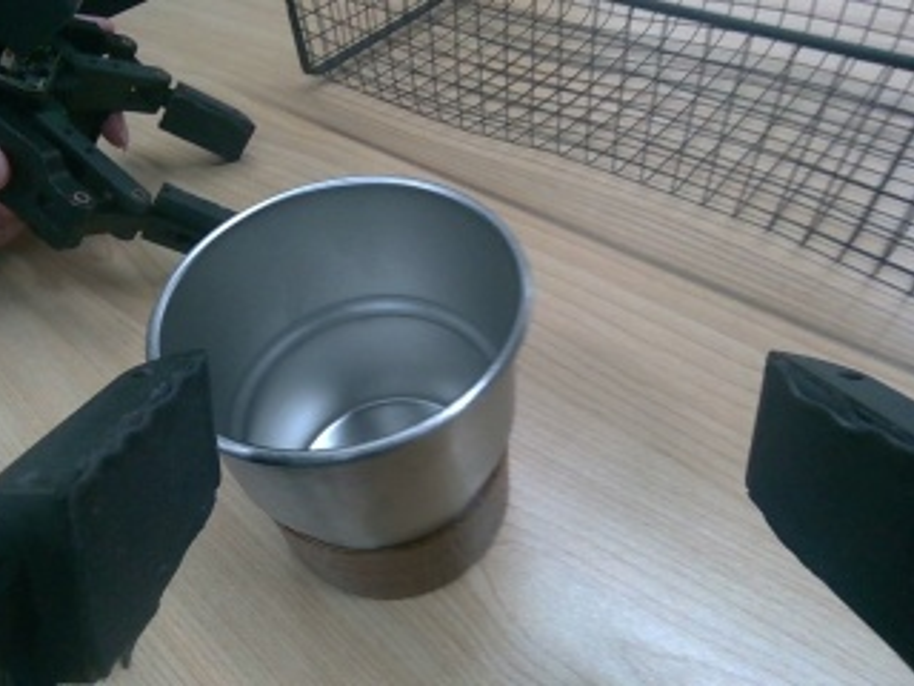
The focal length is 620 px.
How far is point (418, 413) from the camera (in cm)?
19.7
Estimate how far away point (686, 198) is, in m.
0.260
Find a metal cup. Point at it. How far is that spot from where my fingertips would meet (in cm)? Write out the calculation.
Where the fingertips would meet: at (476, 378), depth: about 11.2 cm
Metal cup: at (347, 298), depth: about 17.5 cm
Forward = object depth - fingertip depth = 17.5 - 11.2 = 6.3 cm
Right of the fingertips: about -3.1 cm
Down from the fingertips: about -1.9 cm
Total distance = sqrt(forward^2 + right^2 + down^2) = sqrt(6.3^2 + (-3.1)^2 + (-1.9)^2) = 7.3 cm
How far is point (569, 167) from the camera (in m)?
0.283
